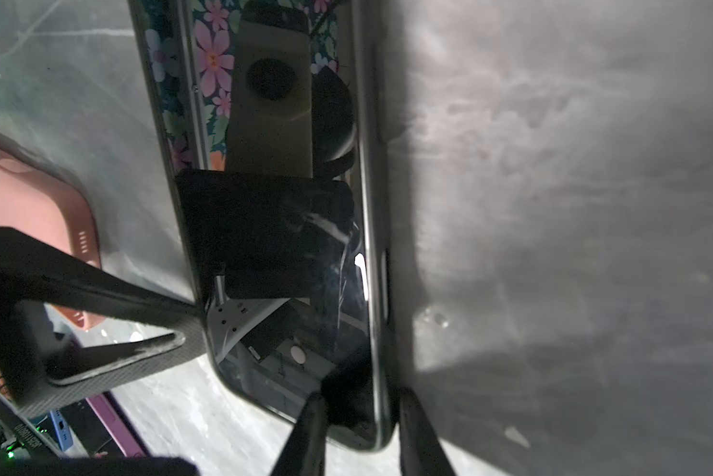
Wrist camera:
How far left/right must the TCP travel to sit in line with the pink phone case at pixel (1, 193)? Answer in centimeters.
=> left 20.8
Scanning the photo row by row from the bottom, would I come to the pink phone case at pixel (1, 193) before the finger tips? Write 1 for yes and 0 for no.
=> 0
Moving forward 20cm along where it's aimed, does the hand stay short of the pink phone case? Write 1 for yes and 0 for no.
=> 0
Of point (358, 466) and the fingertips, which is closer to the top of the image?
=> the fingertips
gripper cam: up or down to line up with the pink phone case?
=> up
